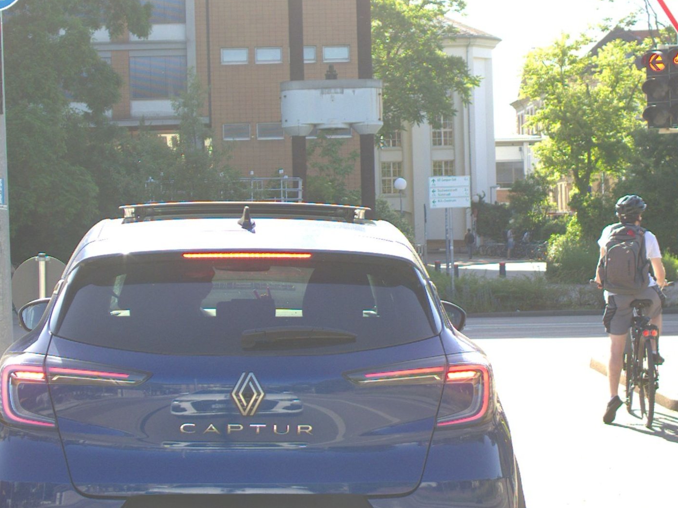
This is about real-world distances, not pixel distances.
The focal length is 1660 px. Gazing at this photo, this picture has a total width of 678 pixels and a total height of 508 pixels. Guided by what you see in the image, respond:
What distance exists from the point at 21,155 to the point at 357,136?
60.5 feet

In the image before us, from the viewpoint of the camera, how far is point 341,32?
79.6 m

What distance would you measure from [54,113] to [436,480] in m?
49.1

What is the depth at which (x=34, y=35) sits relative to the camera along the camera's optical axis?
5401 cm

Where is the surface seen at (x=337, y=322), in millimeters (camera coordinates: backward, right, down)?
(-4921, -4, 204)

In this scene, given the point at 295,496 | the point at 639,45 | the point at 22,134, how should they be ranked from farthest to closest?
the point at 639,45
the point at 22,134
the point at 295,496

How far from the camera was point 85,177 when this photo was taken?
176 ft

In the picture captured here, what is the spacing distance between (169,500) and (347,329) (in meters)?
0.73

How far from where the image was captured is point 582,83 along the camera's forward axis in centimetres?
7847

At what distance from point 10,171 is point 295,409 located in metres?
49.3

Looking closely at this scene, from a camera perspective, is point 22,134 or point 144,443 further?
point 22,134

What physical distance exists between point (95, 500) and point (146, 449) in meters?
0.21

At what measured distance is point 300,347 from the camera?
4941 mm

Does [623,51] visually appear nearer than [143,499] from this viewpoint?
No

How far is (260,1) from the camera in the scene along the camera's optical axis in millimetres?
79337

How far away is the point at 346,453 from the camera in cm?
491

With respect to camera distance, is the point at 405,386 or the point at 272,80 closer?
the point at 405,386

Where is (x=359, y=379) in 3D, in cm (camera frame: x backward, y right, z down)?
(-494, 6, 37)

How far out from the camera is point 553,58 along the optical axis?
79.0 meters

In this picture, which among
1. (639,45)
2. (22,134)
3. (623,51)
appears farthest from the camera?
(623,51)

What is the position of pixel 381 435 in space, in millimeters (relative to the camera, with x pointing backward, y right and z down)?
(-4905, 126, 533)

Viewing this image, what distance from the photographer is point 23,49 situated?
177 feet

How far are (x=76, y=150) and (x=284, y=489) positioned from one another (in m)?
49.0
